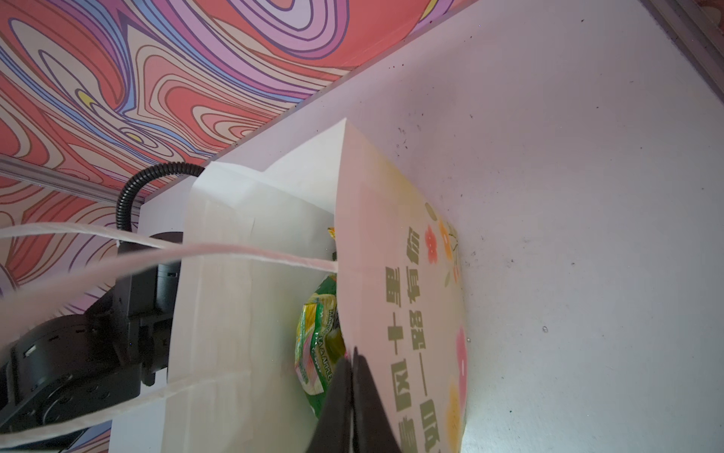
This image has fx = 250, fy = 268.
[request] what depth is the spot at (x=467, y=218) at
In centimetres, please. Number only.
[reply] 33
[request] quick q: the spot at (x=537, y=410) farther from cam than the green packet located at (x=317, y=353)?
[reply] yes
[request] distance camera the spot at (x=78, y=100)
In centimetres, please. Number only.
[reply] 51
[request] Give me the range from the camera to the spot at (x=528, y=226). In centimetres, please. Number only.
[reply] 30
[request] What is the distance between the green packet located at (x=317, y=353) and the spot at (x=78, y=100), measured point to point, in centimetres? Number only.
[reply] 68
